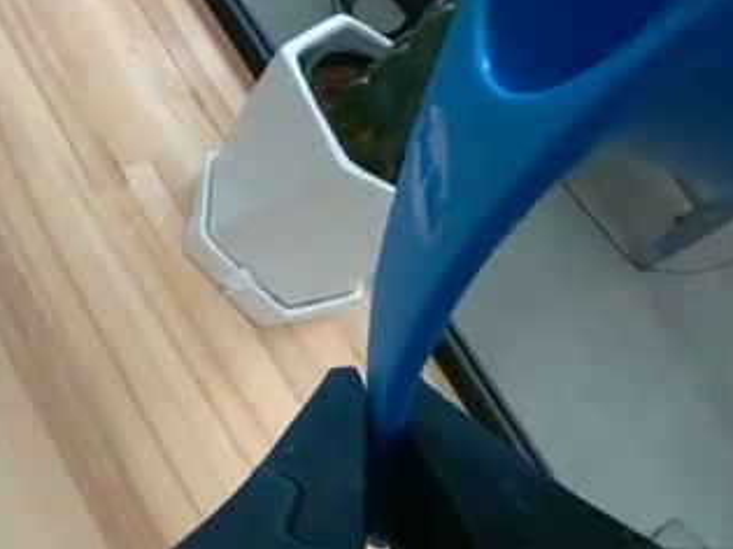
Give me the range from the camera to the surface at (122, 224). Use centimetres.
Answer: 43.8 centimetres.
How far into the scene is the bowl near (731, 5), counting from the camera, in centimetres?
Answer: Maybe 5.7 centimetres.
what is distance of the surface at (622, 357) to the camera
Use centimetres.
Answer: Maybe 245.2 centimetres.
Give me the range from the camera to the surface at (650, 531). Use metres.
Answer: It's about 2.091 metres away.
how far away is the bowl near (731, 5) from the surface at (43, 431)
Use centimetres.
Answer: The distance is about 35.9 centimetres.
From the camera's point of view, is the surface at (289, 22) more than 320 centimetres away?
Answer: No.
